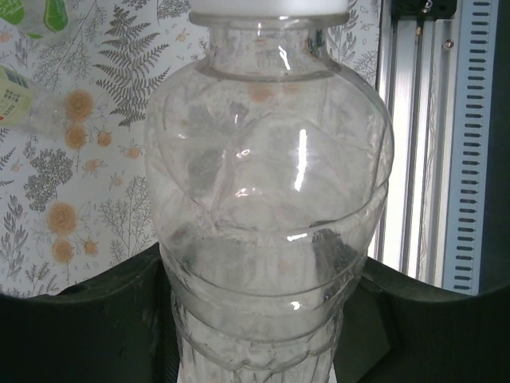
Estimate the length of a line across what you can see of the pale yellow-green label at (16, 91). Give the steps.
Physical size ≈ 5.2 cm
Edges: (16, 73), (16, 124)
Apparent size = 124 - 73 = 51 px
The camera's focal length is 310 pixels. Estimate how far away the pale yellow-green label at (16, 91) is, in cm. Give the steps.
Depth = focal length × physical size / apparent size = 310 × 5.2 / 51 = 31.6 cm
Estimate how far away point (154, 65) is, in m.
0.394
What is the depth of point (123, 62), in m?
0.397
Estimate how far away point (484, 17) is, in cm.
36.3
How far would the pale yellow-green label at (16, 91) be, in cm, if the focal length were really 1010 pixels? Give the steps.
Depth = focal length × physical size / apparent size = 1010 × 5.2 / 51 = 103.0 cm
